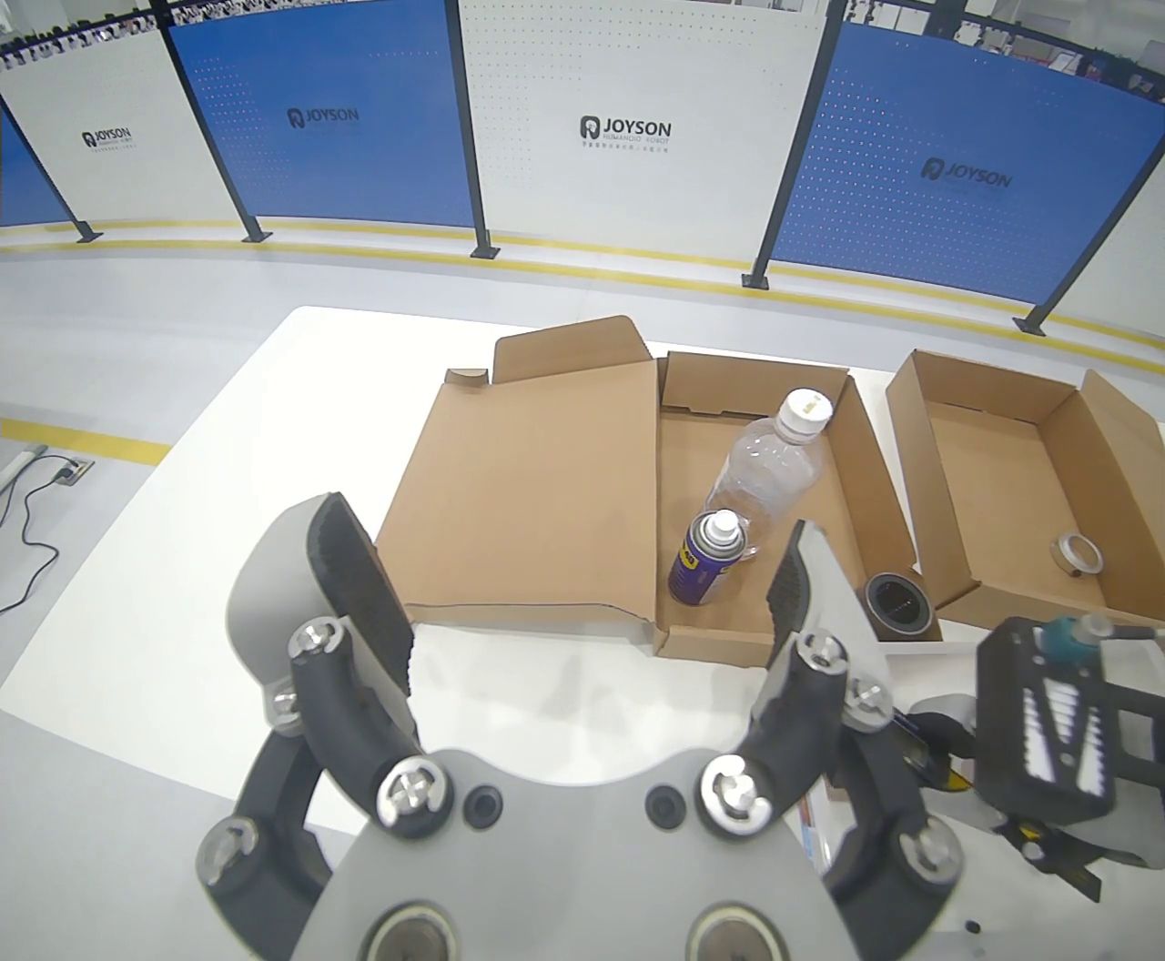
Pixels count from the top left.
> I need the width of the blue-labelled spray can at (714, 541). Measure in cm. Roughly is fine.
Around 4 cm, I'd say.
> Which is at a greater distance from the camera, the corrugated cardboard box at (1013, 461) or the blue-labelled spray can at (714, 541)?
The corrugated cardboard box lies farther out.
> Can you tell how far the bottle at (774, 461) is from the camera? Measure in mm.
Roughly 314 mm.
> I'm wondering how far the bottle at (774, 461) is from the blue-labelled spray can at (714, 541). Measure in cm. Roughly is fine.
About 7 cm apart.
